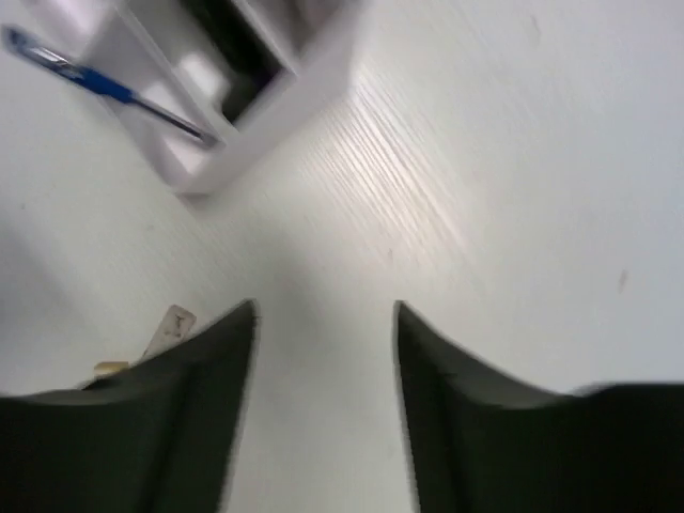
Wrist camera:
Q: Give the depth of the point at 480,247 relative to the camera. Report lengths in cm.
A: It's 32.3 cm away.
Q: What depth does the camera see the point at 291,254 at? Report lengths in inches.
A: It's 12.8 in away.
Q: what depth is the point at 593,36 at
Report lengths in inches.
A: Maybe 11.9 in.
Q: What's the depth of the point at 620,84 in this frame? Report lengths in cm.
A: It's 30.8 cm away.
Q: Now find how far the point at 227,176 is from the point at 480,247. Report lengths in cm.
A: Best guess: 19.9 cm.
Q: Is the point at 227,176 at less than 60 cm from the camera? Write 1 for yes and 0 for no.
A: 1
